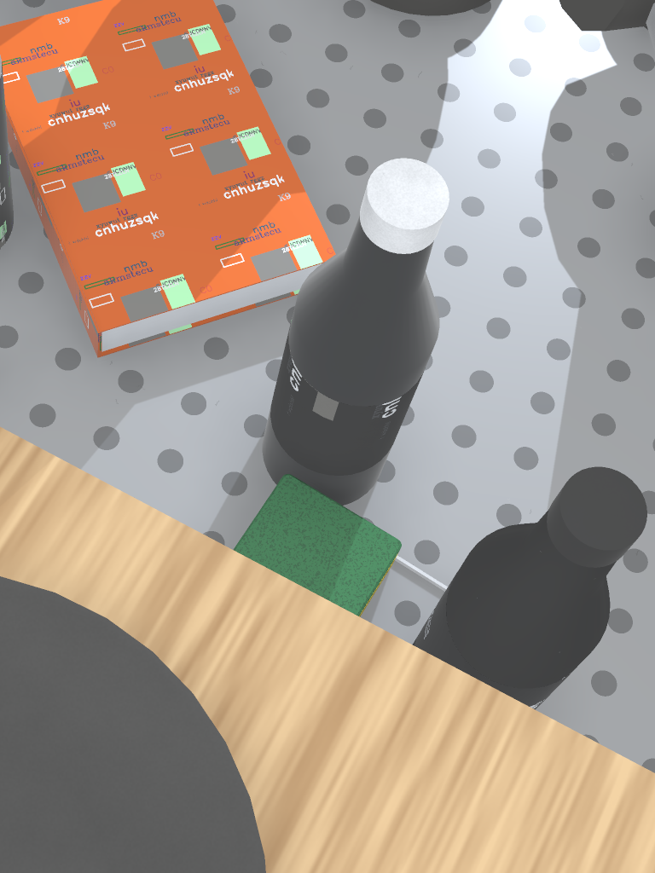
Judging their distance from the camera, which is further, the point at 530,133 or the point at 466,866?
the point at 530,133

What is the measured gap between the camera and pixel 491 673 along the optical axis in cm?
62.9

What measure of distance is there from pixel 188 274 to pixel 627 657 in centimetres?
27.9

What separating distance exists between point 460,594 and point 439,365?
8.69 inches

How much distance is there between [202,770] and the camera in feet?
1.34

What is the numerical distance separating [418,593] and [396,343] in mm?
169

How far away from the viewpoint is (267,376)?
31.69 inches

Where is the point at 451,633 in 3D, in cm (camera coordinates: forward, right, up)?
(63.9, 4.9, -7.7)

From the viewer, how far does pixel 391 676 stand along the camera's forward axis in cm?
43.9

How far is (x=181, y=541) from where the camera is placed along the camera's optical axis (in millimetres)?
447

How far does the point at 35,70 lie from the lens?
828 millimetres

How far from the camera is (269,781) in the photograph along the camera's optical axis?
0.42 m

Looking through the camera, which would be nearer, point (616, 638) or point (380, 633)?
point (380, 633)

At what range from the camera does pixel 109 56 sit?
2.746ft

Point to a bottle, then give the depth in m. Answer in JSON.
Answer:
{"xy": [360, 340], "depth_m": 0.640}

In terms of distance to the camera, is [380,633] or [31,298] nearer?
[380,633]

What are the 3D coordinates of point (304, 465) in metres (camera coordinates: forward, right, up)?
(0.742, -0.010, -0.013)

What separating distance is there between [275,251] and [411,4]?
0.19m
